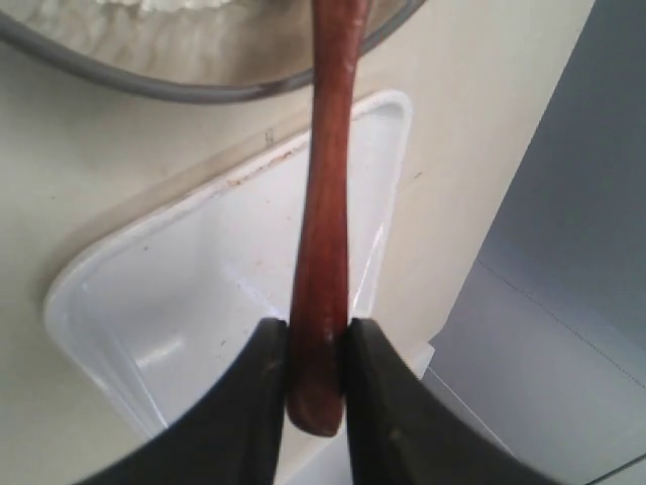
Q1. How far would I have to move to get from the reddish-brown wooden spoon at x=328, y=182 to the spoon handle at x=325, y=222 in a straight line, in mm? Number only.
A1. 8

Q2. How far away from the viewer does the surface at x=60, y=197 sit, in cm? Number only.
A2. 15.9

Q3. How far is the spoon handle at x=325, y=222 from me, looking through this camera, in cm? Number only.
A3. 10.3

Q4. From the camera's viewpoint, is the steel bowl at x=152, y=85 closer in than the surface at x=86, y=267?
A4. yes

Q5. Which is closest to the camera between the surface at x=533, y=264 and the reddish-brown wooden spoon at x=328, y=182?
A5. reddish-brown wooden spoon at x=328, y=182

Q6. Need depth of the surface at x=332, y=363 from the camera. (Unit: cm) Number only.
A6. 10.9

